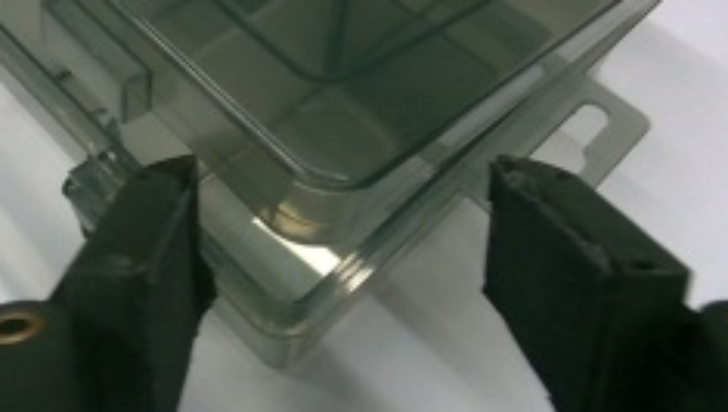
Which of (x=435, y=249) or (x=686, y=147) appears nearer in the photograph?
(x=435, y=249)

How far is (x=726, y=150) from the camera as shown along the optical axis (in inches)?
7.36

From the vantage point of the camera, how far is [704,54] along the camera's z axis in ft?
0.670

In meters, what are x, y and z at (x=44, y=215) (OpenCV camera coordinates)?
(-0.073, 0.002, 0.148)

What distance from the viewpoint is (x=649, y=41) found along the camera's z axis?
0.667 ft

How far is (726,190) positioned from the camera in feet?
0.592

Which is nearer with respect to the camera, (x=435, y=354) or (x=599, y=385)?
(x=599, y=385)

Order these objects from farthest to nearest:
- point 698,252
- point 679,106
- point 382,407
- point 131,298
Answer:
point 679,106, point 698,252, point 382,407, point 131,298

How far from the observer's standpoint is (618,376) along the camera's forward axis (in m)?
0.075

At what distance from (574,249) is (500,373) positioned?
3.01 inches

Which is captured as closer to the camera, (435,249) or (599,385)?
(599,385)

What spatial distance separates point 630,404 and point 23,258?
123 millimetres

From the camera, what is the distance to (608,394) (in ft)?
0.247

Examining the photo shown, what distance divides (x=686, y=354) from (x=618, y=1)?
84mm

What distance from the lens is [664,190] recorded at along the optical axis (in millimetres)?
178

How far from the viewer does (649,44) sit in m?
0.202

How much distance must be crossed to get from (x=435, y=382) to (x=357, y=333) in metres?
0.019

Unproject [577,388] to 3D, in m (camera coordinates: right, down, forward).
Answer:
(0.023, 0.020, 0.078)

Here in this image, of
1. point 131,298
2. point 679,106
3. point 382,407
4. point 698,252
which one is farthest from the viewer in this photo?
point 679,106

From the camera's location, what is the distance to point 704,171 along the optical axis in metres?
0.182

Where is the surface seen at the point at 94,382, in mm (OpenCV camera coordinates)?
(-29, 19, 70)

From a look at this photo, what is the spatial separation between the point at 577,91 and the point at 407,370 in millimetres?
65

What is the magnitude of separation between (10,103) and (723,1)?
0.690ft
